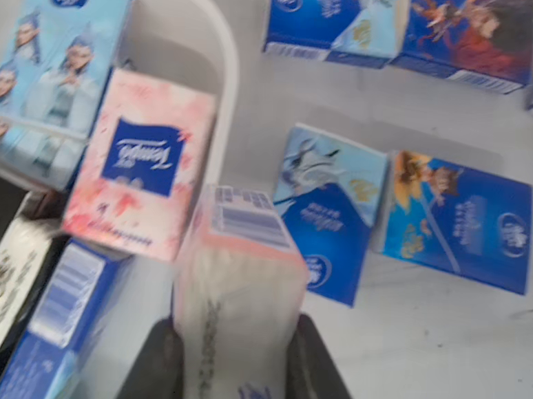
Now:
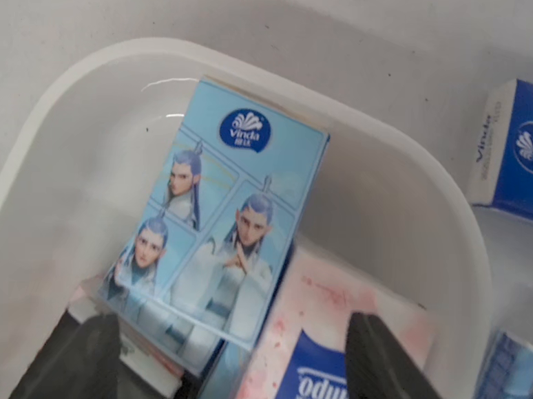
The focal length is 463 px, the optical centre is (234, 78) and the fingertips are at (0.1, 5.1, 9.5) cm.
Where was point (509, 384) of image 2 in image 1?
[287, 151]
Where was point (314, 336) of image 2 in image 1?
[128, 118]
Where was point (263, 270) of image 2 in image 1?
[90, 84]
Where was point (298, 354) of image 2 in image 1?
[118, 132]
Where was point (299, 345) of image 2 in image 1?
[118, 126]
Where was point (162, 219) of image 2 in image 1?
[12, 62]
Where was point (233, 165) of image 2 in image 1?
[62, 19]
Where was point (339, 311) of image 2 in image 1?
[144, 100]
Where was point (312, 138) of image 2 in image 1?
out of view
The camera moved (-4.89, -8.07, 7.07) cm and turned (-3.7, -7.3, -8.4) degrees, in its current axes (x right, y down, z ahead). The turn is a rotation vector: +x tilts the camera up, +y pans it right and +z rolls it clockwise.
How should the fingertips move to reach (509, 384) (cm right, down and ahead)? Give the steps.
In image 1: (287, 151)
Lens distortion: small
With the camera's turn undone = (287, 151) rotated by (3.7, 7.3, 8.4) degrees = (338, 133)
Shift in y = 133 − 384 = -251 px
Pixels from centre = 133 − 78 = 55 px
Depth = (focal length × move down − pixels from centre × move ahead) ÷ shift = (463 × (-8.07) − 55 × 7.07) ÷ (-251) = (-3736.41 − 388.85) ÷ (-251) = -4125.26 ÷ (-251) = 16.4 cm
Right of the camera ≈ 9.8 cm
Down from the camera ≈ 10.1 cm
From the fingertips = (right, down, depth) − fingertips = (9.8, 10.1, 16.4) − (0.1, 5.1, 9.5) = (9.7, 5.0, 6.9) cm
Between the fingers? no
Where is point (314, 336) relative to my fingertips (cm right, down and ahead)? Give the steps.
In image 1: (128, 118)
Lens distortion: small
With the camera's turn undone = (128, 118) rotated by (3.7, 7.3, 8.4) degrees = (186, 76)
Shift in y = 76 − 336 = -260 px
Pixels from centre = 76 − 78 = -2 px
Depth = (focal length × move down − pixels from centre × move ahead) ÷ shift = (463 × (-8.07) − (-2) × 7.07) ÷ (-260) = (-3736.41 − (-14.14)) ÷ (-260) = -3722.27 ÷ (-260) = 14.3 cm
Right of the camera ≈ 2.5 cm
Down from the camera ≈ 7.4 cm
From the fingertips = (right, down, depth) − fingertips = (2.5, 7.4, 14.3) − (0.1, 5.1, 9.5) = (2.4, 2.3, 4.8) cm
Between the fingers? no
